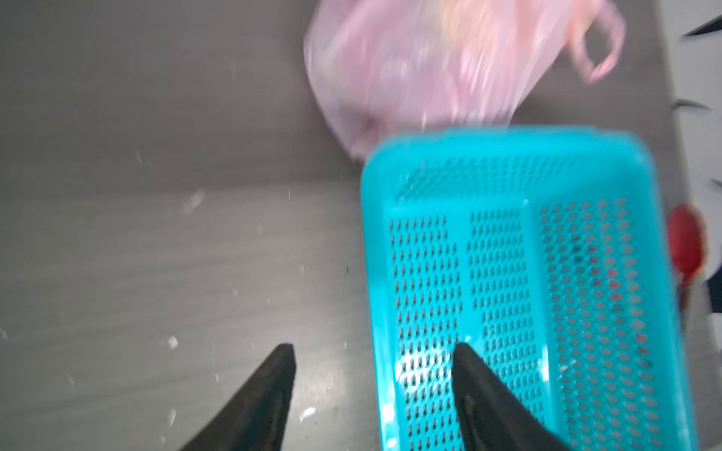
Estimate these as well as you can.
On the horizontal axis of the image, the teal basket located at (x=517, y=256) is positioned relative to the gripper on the right.
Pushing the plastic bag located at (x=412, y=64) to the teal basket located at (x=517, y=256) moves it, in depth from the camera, farther
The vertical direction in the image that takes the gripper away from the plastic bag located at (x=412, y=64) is down.
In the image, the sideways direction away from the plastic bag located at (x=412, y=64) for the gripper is left.
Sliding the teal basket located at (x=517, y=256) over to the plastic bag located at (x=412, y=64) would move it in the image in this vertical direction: up.
